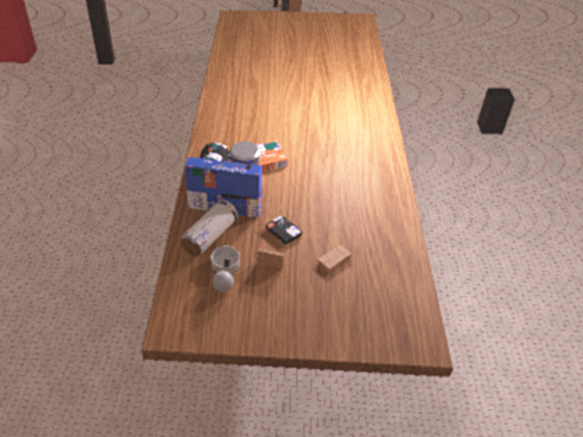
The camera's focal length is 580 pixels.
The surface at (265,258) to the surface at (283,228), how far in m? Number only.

0.099

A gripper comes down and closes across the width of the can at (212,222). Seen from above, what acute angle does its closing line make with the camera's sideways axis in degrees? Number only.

29

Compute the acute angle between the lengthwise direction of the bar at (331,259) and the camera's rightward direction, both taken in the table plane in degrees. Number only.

43

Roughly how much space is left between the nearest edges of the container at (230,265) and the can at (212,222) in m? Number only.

0.018

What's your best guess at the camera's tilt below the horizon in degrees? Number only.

44

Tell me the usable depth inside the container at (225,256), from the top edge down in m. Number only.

0.020

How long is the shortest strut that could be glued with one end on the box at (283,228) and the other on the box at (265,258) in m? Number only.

0.055

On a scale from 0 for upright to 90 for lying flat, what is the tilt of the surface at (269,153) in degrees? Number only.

90

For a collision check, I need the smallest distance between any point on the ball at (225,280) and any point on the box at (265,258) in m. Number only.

0.071

